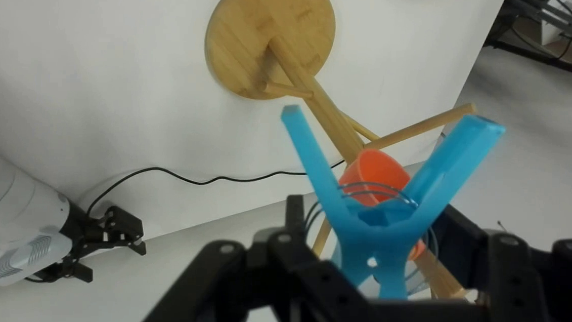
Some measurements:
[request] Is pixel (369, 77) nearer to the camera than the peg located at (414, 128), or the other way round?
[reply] the peg located at (414, 128)
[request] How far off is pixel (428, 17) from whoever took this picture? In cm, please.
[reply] 52.8 centimetres
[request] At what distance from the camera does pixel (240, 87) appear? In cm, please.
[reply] 47.1 centimetres
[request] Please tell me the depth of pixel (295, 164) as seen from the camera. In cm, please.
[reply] 64.1 centimetres
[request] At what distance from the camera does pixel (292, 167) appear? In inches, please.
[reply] 25.3 inches
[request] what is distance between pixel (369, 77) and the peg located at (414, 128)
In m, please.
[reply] 0.298 metres
